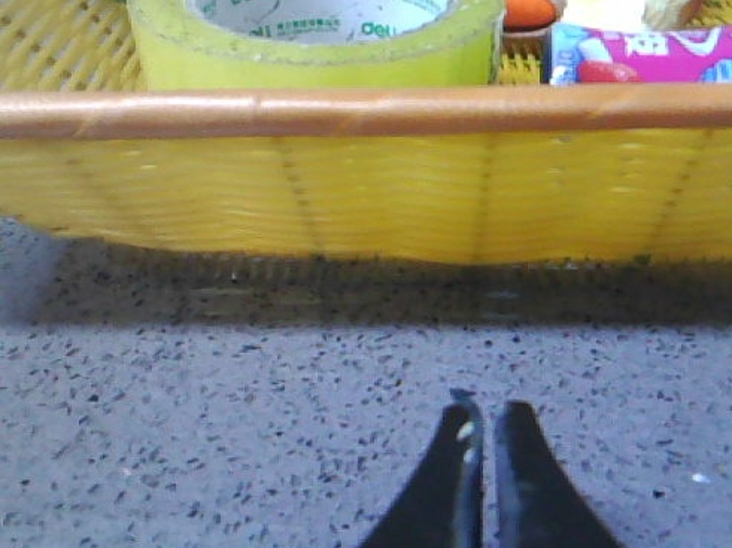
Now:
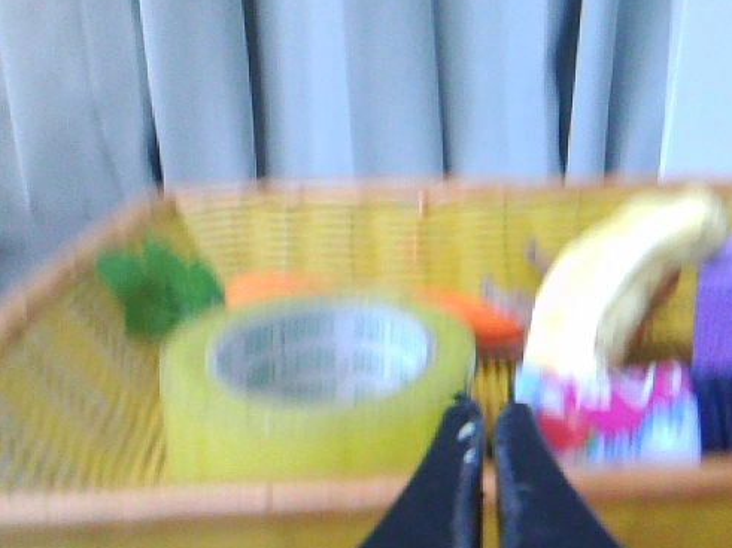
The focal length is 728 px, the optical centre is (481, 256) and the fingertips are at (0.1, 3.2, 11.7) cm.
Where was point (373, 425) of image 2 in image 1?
[385, 57]
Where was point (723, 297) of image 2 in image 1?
out of view
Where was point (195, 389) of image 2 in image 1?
[171, 18]
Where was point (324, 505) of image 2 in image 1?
[324, 109]
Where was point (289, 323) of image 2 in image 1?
out of view
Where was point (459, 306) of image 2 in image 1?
out of view
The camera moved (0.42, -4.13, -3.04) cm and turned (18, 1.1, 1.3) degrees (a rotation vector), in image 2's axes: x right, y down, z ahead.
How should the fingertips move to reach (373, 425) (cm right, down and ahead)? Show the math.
Same point in image 1: (385, 57)
Lens distortion: small
Corrected for the turn = (385, 57) rotated by (-18, -1.1, -1.3) degrees = (372, 293)
Shift in y = 293 - 425 = -132 px
Pixels from centre = 293 - 256 = 37 px
Depth = (focal length * move down - pixels from centre * move ahead) / shift = (728 * (-4.13) - 37 * (-3.04)) / (-132) = (-3006.64 - (-112.48)) / (-132) = -2894.16 / (-132) = 21.9 cm
Right of the camera = (x - centre x) * depth / focal length = (373 - 481) * 21.9 / 728 = -3.2 cm
Down from the camera = (y - centre y) * depth / focal length = (425 - 256) * 21.9 / 728 = 5.1 cm
Offset = (right, down, depth) - fingertips = (-3.2, 5.1, 21.9) - (0.1, 3.2, 11.7) = (-3.3, 1.9, 10.2) cm
Would closing now pinch that exact spot? no
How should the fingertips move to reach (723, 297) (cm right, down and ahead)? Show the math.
Same point in image 1: out of view, so can't triangulate
Estimated depth ~ 31.4 cm
Right of the camera = (x - centre x) * depth / focal length = (723 - 481) * 31.4 / 728 = 10.4 cm
Down from the camera = (y - centre y) * depth / focal length = (297 - 256) * 31.4 / 728 = 1.8 cm
Offset = (right, down, depth) - fingertips = (10.4, 1.8, 31.4) - (0.1, 3.2, 11.7) = (10.3, -1.4, 19.7) cm
Would closing now pinch that exact spot? no
